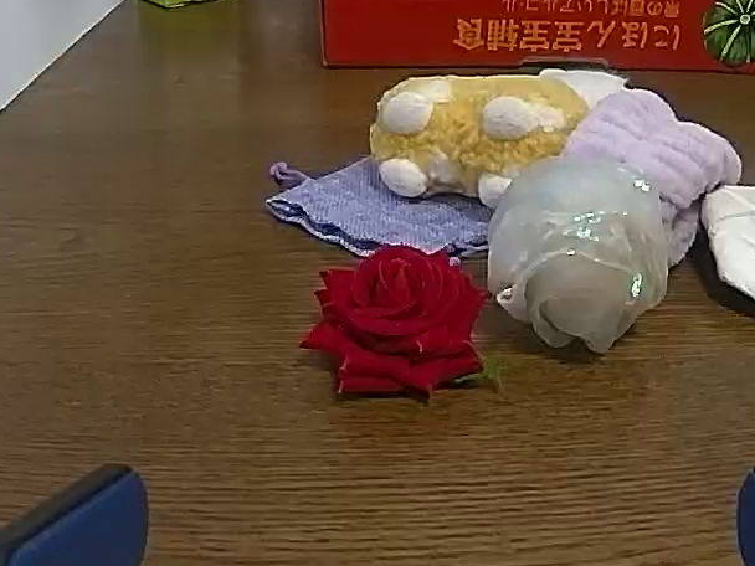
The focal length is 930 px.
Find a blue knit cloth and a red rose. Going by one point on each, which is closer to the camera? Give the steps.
Blue knit cloth: pixel (348, 209), depth ≈ 40.0 cm
Red rose: pixel (396, 320), depth ≈ 29.3 cm
Depths: 29.3 < 40.0
Closer to the camera: red rose
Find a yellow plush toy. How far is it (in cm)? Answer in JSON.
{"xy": [465, 137], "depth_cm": 39.2}
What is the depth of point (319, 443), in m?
0.279
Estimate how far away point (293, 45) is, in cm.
66.2
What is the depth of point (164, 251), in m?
0.385
